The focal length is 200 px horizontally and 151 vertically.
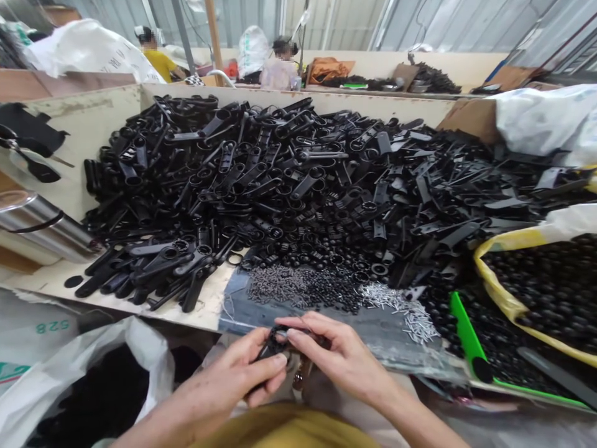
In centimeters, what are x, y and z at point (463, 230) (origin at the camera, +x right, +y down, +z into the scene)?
(27.3, 1.4, 39.1)

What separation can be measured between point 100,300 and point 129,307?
0.183 feet

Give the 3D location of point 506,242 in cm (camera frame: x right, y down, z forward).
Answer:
(32.9, 3.8, 38.6)

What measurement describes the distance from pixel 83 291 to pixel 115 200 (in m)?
0.253

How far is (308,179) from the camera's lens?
0.386m

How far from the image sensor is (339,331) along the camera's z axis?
0.831ft

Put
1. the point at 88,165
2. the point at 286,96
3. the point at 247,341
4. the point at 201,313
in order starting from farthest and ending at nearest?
the point at 286,96, the point at 88,165, the point at 201,313, the point at 247,341

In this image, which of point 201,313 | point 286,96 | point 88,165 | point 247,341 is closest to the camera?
point 247,341

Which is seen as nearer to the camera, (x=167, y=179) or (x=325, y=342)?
(x=325, y=342)

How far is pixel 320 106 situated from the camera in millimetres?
475

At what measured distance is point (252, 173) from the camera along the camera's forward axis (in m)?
0.368

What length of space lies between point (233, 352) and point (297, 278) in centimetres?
18.3

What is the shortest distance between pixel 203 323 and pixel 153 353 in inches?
9.21

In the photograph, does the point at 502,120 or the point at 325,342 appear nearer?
the point at 325,342

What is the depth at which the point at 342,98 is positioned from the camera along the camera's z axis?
18.41 inches

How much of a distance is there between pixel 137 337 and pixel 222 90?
77.8 cm

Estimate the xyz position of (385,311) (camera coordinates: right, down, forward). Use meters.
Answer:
(0.143, 0.197, 0.368)

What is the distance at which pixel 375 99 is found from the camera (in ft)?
1.555

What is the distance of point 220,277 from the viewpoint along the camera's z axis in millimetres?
358

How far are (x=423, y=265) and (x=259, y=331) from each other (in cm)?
32.7

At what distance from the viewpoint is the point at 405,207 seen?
440 mm

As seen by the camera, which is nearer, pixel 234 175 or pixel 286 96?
pixel 234 175

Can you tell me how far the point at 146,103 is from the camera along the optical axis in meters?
0.444
